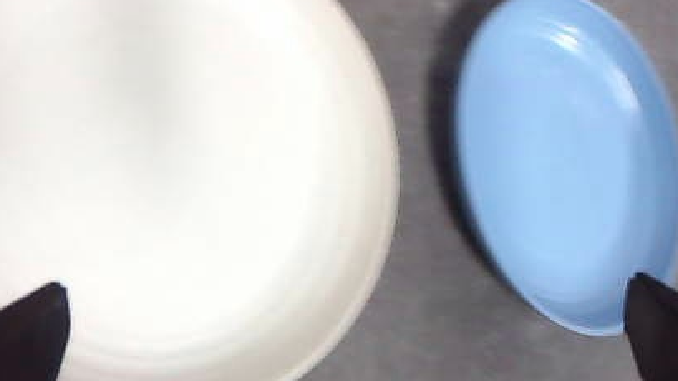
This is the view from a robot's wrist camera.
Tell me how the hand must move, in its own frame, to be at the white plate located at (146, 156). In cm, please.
8.5 cm left, 5.3 cm down, 18.1 cm forward
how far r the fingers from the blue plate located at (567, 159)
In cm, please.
roughly 35.4 cm
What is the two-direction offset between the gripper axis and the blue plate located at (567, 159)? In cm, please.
12.9 cm right, 11.1 cm down
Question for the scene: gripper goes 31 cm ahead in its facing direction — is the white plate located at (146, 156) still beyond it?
No
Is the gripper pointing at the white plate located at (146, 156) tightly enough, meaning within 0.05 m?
No
